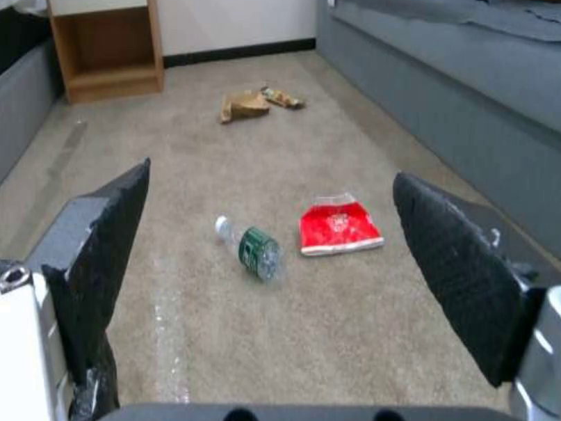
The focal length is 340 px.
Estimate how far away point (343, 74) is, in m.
1.546
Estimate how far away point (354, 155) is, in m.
1.002
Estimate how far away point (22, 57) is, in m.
1.272
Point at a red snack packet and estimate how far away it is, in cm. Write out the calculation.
Position in the image: (338, 227)
Edges: (299, 231), (371, 218)
Size in pixels = √((371 − 299)² + (231 − 218)²) = 73 px
Physical size ≈ 15.4 cm
Depth = focal length × physical size ÷ size in pixels = 340 × 15.4 ÷ 73 = 71.7 cm
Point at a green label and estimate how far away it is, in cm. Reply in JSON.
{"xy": [254, 241], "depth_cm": 63.9}
